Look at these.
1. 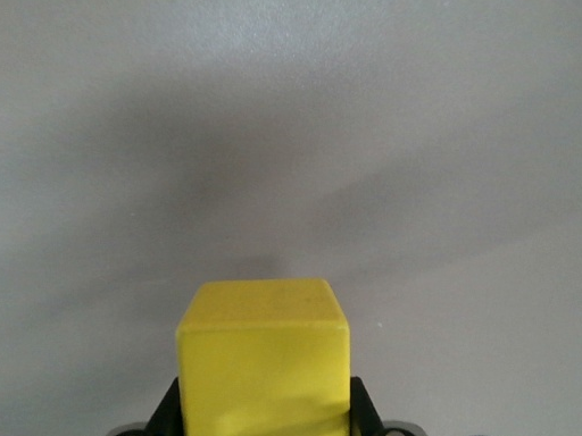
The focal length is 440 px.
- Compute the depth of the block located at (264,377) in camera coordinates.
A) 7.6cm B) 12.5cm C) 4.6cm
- B) 12.5cm
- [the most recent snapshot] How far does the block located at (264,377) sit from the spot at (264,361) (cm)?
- 0.5cm
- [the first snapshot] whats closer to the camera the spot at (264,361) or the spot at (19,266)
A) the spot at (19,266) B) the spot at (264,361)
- B) the spot at (264,361)
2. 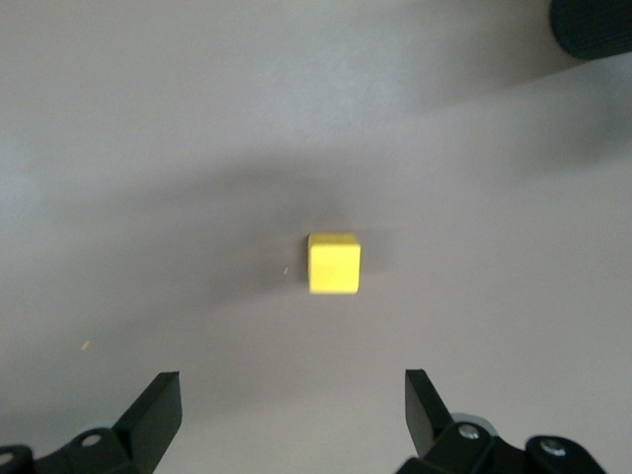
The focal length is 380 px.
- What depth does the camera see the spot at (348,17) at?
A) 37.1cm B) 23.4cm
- A) 37.1cm
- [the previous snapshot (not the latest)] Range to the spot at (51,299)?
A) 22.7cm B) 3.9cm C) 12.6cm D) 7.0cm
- A) 22.7cm
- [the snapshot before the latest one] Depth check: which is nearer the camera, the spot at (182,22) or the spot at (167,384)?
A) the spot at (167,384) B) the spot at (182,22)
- B) the spot at (182,22)
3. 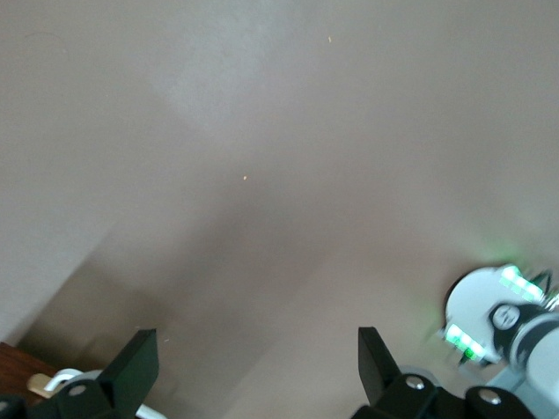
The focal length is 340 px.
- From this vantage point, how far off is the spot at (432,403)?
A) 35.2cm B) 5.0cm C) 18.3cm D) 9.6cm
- D) 9.6cm
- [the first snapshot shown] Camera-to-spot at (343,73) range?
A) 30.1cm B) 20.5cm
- B) 20.5cm
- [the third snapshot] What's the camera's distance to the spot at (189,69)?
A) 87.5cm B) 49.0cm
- B) 49.0cm
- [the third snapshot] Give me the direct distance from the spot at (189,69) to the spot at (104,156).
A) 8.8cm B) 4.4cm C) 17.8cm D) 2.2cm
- C) 17.8cm
